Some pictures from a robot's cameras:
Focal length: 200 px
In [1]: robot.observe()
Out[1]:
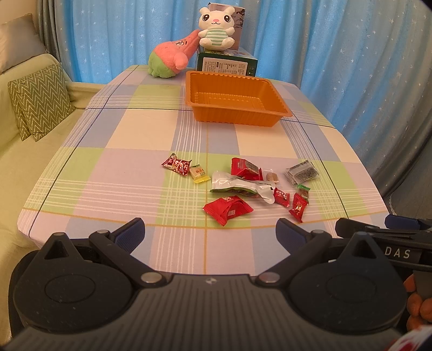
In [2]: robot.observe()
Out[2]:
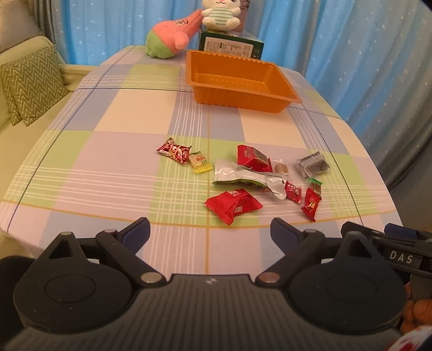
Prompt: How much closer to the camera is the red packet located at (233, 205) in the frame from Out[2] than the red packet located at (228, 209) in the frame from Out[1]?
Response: 4.4 cm.

